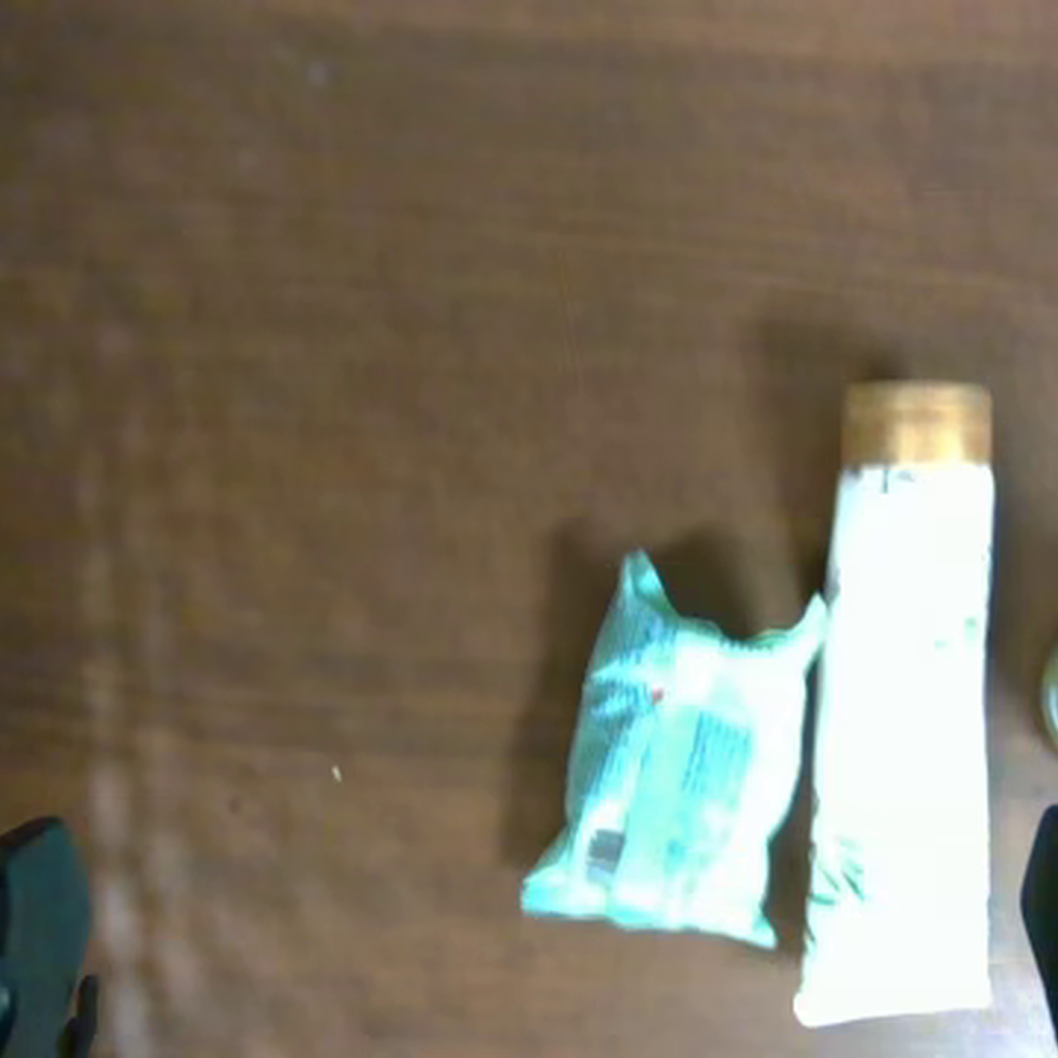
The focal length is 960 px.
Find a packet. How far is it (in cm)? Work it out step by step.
Pixel: (686, 747)
Opposite edges: (646, 927), (694, 622)
Span in pixels = √((694 − 646)² + (927 − 622)²) = 309 px
Actual span ≈ 10.2 cm
Depth = focal length × actual span / span in pixels = 960 × 10.2 / 309 = 31.7 cm
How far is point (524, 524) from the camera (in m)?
0.34
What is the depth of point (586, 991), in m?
0.33
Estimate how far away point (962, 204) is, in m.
0.36
